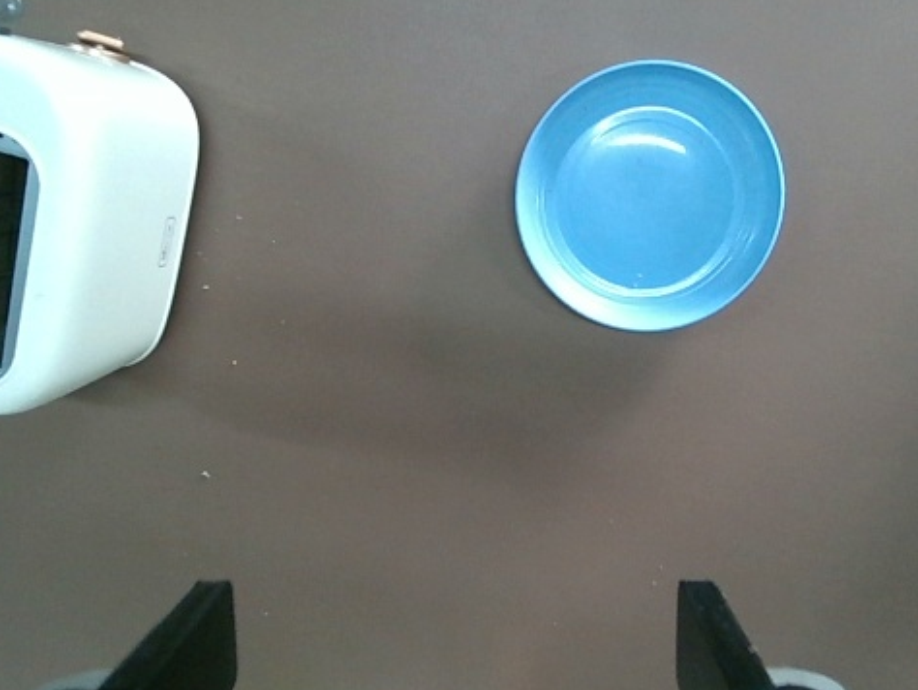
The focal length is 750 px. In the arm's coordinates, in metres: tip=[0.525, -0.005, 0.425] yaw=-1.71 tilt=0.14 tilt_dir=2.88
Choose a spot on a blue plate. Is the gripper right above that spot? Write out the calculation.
Blue plate: pixel (649, 194)
Going straight down, the gripper lands at: (502, 268)
Gap right in the image: about 0.113 m
Gap up in the image: about 0.056 m
Image right, in the arm's axes = (cos(yaw), sin(yaw)) = (cos(-1.71), sin(-1.71)) = (-0.139, -0.990)
Image up, in the arm's axes = (-sin(yaw), cos(yaw)) = (0.990, -0.139)
Move = gap right * image right + gap up * image up = 0.113 * (-0.139, -0.990) + 0.056 * (0.990, -0.139) = (0.040, -0.120) m
Goal = tip + move = (0.525, -0.005) + (0.040, -0.120) = (0.565, -0.125) m
Length of the move = sqrt(0.040^2 + (-0.120)^2) = 0.126 m
Lined up (within 0.02 m)? 0.126 >= 0.02, so no
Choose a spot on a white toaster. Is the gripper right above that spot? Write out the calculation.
White toaster: pixel (26, 218)
Going straight down, the gripper lands at: (502, 268)
Gap right in the image: about -0.263 m
Gap up in the image: about 0.061 m
Image right, in the arm's axes = (cos(yaw), sin(yaw)) = (cos(-1.71), sin(-1.71)) = (-0.139, -0.990)
Image up, in the arm's axes = (-sin(yaw), cos(yaw)) = (0.990, -0.139)
Move = gap right * image right + gap up * image up = -0.263 * (-0.139, -0.990) + 0.061 * (0.990, -0.139) = (0.097, 0.252) m
Goal = tip + move = (0.525, -0.005) + (0.097, 0.252) = (0.622, 0.247) m
Length of the move = sqrt(0.097^2 + 0.252^2) = 0.270 m
Lined up (within 0.02 m)? 0.270 >= 0.02, so no
